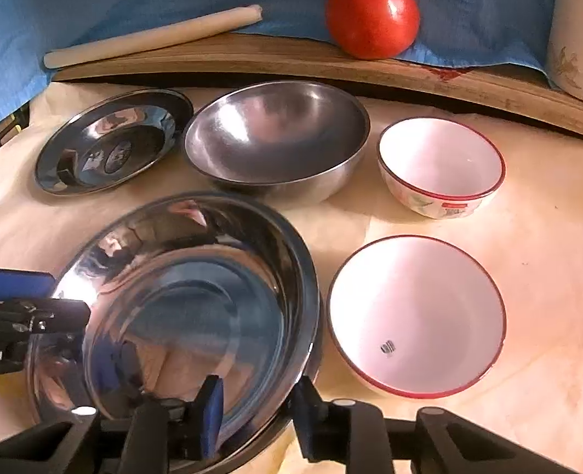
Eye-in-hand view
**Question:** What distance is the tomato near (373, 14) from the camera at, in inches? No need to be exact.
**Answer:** 10

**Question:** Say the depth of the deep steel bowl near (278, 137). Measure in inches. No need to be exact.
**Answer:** 11

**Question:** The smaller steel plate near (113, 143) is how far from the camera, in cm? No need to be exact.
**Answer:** 37

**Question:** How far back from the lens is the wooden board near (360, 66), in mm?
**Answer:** 285

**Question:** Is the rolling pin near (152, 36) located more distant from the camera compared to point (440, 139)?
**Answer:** yep

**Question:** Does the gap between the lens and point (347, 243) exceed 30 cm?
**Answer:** nope

